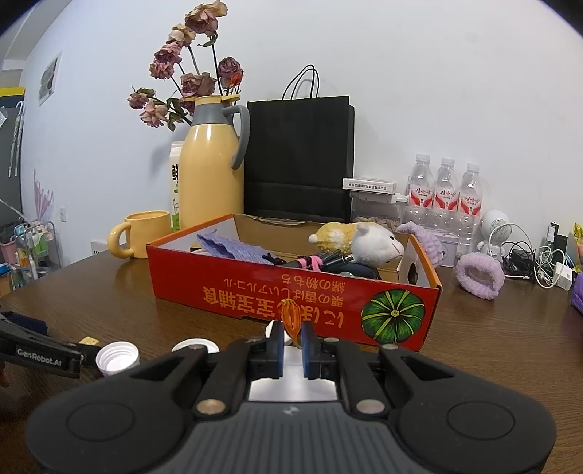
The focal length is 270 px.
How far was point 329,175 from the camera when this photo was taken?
54.4cm

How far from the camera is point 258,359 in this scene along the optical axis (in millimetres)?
87

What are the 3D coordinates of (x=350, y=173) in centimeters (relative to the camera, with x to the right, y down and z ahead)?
(12.7, -19.6, 55.9)

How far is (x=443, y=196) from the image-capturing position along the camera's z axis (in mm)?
527

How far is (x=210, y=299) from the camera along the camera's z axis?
29.1cm

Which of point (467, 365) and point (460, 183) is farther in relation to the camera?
point (460, 183)

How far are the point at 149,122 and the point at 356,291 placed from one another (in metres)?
0.61

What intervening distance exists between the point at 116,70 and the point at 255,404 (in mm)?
1362

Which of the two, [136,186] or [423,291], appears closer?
[423,291]

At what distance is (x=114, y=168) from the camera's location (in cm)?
91.9

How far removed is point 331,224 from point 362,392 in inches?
13.10

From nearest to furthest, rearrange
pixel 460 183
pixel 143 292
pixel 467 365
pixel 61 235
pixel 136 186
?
pixel 467 365, pixel 143 292, pixel 460 183, pixel 136 186, pixel 61 235

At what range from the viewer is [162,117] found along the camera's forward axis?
54.0cm

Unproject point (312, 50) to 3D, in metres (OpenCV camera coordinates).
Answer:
(0.056, -0.563, 0.556)

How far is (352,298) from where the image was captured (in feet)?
0.79

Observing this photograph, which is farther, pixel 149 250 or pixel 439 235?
pixel 439 235

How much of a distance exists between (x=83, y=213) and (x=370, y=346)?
1.47m

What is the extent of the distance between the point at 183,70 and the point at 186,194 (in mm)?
557

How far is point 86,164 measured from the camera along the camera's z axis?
0.98m

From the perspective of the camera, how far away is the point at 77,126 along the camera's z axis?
37.18 inches

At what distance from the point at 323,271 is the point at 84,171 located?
4.517ft

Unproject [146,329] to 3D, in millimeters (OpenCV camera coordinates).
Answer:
(-156, 71, 256)

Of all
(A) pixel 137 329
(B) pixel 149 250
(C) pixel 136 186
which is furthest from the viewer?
(C) pixel 136 186
